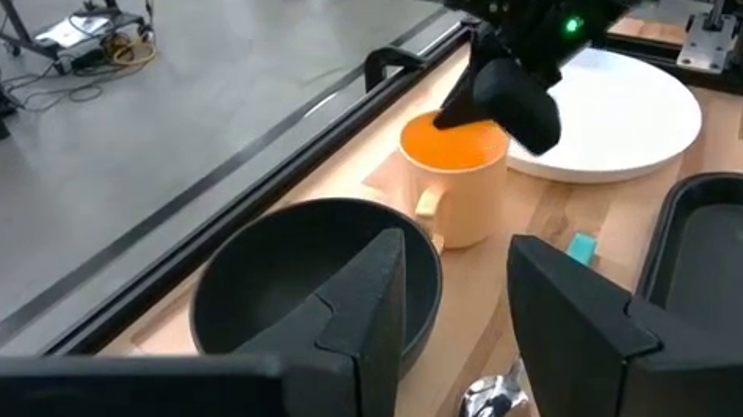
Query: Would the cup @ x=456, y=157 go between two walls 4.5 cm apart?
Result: Nope
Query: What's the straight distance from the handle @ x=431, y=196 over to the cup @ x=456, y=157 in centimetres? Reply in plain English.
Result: About 7 cm.
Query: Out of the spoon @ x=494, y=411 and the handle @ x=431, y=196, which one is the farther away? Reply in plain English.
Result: The handle is deeper.
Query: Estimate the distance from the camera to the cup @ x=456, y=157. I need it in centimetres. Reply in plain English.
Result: Roughly 43 cm.
